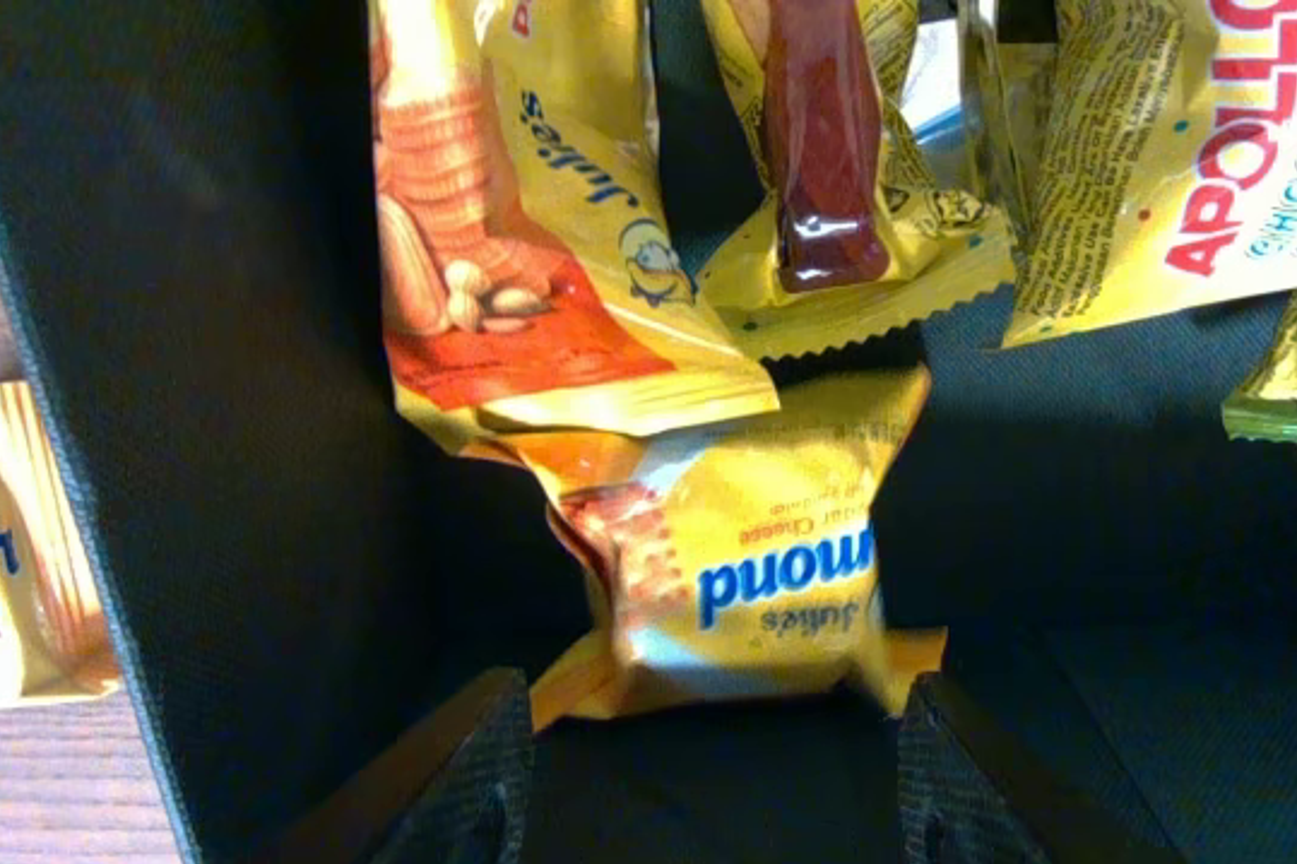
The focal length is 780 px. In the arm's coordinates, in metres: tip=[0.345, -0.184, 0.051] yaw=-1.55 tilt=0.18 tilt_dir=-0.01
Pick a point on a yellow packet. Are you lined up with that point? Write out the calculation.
Yellow packet: at (22, 653)
Where the gripper would land: (703, 613)
Gap right in the image ≈ -0.125 m
Gap up in the image ≈ -0.021 m
Image right, in the arm's axes = (cos(yaw), sin(yaw)) = (cos(-1.55), sin(-1.55)) = (0.021, -1.000)
Image up, in the arm's axes = (-sin(yaw), cos(yaw)) = (1.000, 0.021)
Move = gap right × image right + gap up × image up = -0.125 × (0.021, -1.000) + (-0.021) × (1.000, 0.021) = (-0.024, 0.125) m
Goal = tip + move = (0.345, -0.184) + (-0.024, 0.125) = (0.321, -0.059) m
Distance to move = √((-0.024)² + 0.125²) = 0.127 m
Lined up (within 0.02 m)? 0.127 ≥ 0.02, so no
